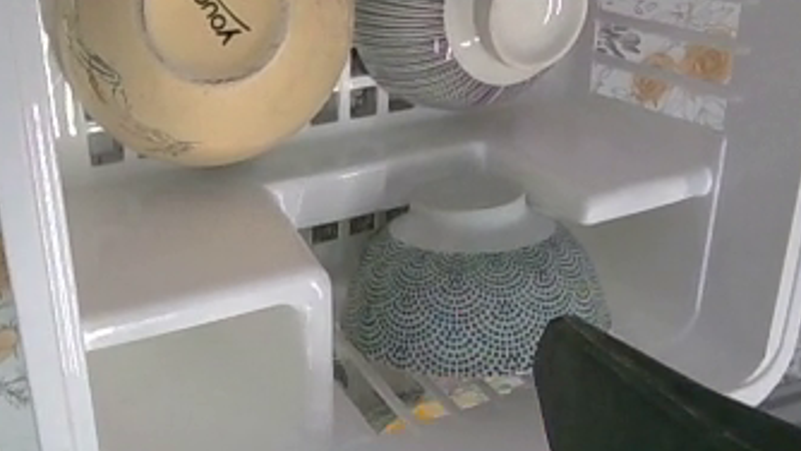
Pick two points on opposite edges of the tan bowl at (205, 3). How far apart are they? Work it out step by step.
Physical span ≈ 10.3 cm
Edges: (58, 14), (351, 14)
Span in the image = 351 − 58 = 293 px
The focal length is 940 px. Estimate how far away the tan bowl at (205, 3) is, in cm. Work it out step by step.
Depth = focal length × physical span ÷ span in the image = 940 × 10.3 ÷ 293 = 33.0 cm
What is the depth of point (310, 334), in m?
0.344
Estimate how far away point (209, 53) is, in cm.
30.3
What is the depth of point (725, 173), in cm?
40.1
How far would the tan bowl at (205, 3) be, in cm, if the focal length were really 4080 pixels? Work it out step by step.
Depth = focal length × physical span ÷ span in the image = 4080 × 10.3 ÷ 293 = 143.4 cm
